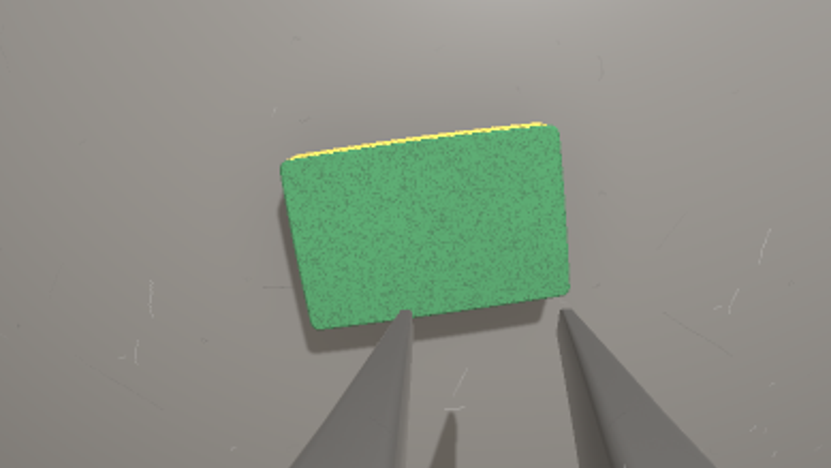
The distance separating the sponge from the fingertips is 6.7 centimetres.
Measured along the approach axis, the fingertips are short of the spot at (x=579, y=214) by 9.3 centimetres.
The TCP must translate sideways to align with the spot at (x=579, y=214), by 4.9 centimetres right.
